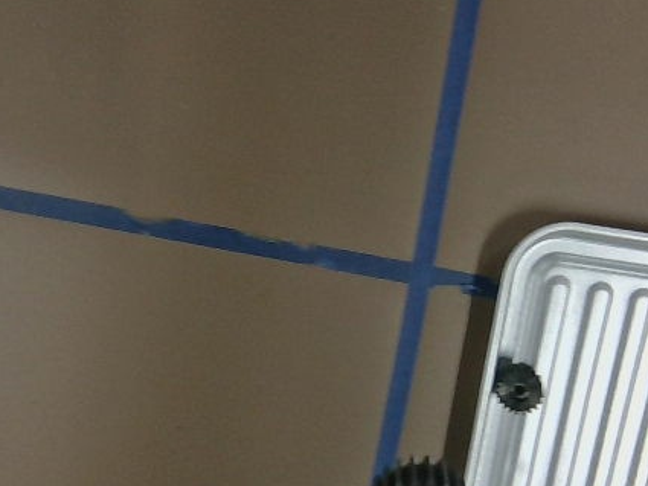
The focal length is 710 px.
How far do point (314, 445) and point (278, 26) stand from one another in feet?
0.622

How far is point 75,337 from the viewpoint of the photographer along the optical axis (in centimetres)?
32.7

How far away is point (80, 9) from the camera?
305 millimetres

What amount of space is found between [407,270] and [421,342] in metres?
0.034

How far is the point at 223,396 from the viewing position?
0.330 m

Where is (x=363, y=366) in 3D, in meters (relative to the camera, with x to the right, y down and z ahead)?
(0.018, 0.057, 0.327)

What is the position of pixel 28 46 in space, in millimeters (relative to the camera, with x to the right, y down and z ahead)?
(-123, -82, 308)

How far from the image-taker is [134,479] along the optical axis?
338mm

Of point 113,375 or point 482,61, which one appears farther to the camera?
point 113,375

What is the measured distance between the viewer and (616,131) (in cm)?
30.8

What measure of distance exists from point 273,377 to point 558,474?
0.145m

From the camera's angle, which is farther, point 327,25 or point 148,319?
point 148,319

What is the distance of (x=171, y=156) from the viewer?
314mm

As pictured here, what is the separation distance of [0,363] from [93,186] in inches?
3.68

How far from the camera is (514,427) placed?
32.7 centimetres

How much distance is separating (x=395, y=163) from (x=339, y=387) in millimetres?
107

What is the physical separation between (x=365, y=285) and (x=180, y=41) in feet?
0.429

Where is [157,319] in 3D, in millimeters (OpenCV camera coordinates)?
(-75, 35, 325)

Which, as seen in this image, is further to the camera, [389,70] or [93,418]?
[93,418]

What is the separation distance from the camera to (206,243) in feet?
1.048

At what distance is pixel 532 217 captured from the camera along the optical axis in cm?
31.4
